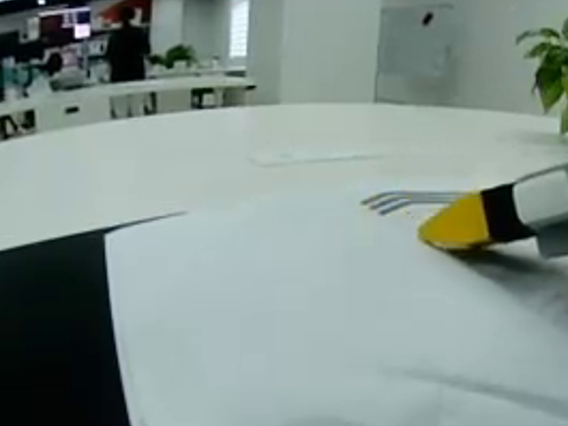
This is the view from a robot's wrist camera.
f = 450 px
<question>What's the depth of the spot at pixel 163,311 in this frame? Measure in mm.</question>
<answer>211 millimetres or so.</answer>
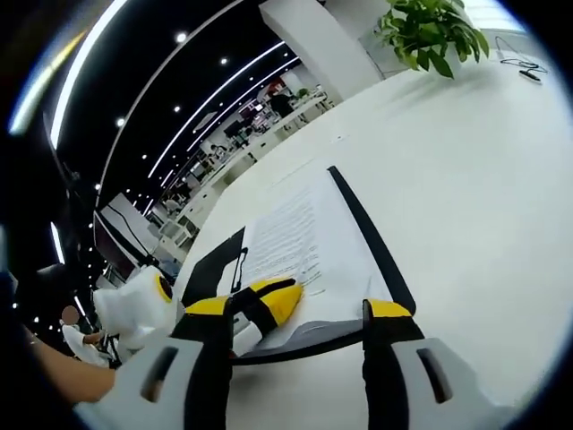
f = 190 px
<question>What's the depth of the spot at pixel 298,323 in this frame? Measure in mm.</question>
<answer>157 millimetres or so.</answer>
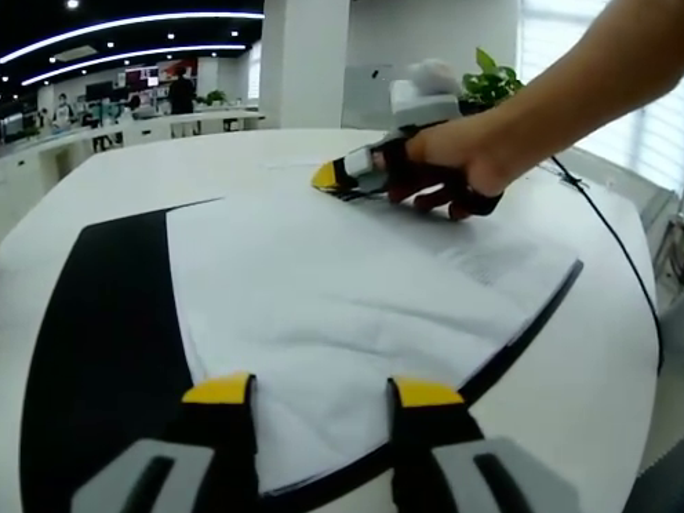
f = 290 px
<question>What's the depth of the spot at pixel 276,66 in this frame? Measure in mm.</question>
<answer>2328 millimetres or so.</answer>
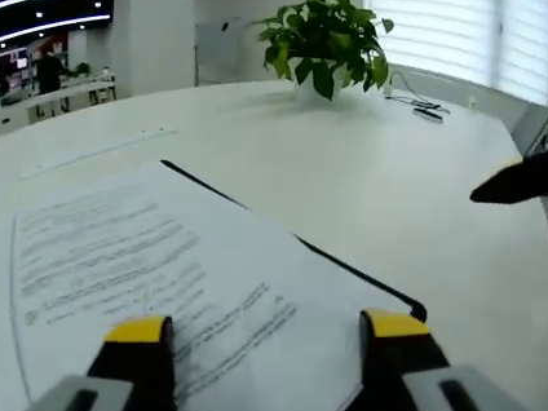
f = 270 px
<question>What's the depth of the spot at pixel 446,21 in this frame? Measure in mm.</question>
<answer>1415 millimetres or so.</answer>
